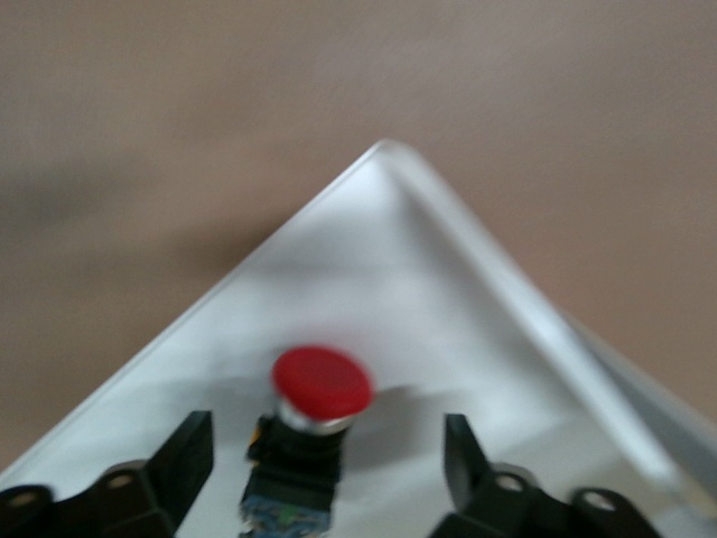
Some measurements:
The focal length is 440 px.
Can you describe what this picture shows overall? A white tray or box with raised edges sits on a brownish surface, with one corner pointing away from the camera. Inside it is a red, round-topped push button on a black body, and two black gripper fingers reach in from the bottom of the view. The picture is rather blurry.
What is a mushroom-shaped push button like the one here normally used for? Stopping a machine in an emergency
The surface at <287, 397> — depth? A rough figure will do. About 200mm
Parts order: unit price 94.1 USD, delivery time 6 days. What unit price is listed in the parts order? The listed unit price is 94.1 USD.
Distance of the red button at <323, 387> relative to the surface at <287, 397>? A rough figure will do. About 17mm
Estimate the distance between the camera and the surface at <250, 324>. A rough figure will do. About 252mm
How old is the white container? Can't tell from the photo
